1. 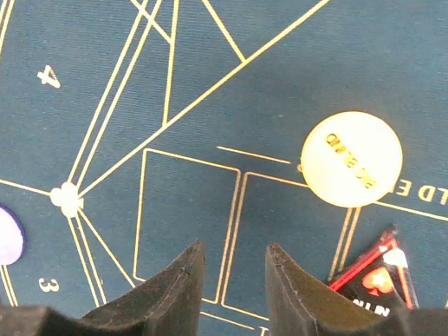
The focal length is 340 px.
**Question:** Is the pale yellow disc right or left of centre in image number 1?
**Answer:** Right

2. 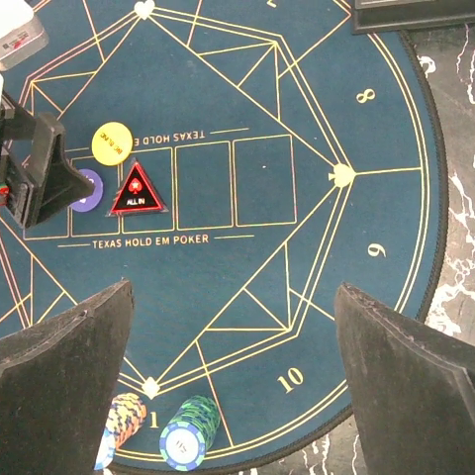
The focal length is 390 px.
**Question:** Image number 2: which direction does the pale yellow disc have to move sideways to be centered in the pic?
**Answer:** Right

